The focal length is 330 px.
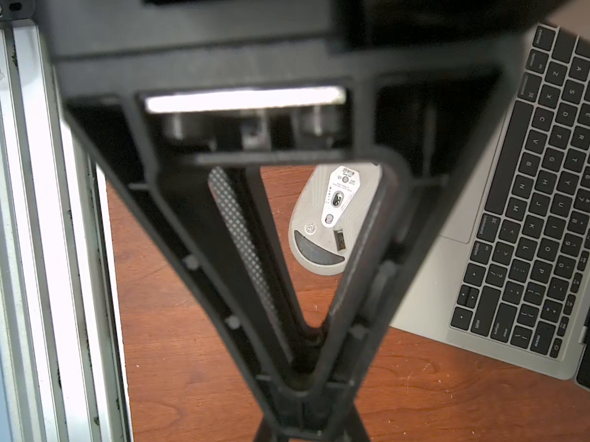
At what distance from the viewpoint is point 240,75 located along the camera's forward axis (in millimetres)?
48

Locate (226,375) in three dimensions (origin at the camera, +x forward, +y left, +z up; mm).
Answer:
(303, 63, -133)

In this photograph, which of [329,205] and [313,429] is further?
[329,205]

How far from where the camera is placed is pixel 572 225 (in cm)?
27.6

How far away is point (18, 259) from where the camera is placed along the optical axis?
0.304 m

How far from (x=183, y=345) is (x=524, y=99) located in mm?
363

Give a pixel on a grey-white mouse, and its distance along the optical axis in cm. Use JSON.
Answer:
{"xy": [332, 221], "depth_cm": 28.7}

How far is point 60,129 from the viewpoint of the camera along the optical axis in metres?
0.301

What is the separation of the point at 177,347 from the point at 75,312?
94 mm

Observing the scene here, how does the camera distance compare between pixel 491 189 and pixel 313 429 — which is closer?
pixel 313 429

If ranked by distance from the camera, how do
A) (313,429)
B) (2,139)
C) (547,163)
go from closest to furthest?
(313,429)
(547,163)
(2,139)

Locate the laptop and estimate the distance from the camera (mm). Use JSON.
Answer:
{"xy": [559, 190], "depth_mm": 276}

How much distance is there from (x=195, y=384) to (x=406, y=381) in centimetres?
19.5

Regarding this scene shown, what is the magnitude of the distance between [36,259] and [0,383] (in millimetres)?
110

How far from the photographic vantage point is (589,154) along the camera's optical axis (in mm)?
274

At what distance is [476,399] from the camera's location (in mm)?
291

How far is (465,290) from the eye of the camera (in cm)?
28.4

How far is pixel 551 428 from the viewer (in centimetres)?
28.8

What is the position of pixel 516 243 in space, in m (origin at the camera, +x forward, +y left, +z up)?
(0.281, -0.196, -0.018)
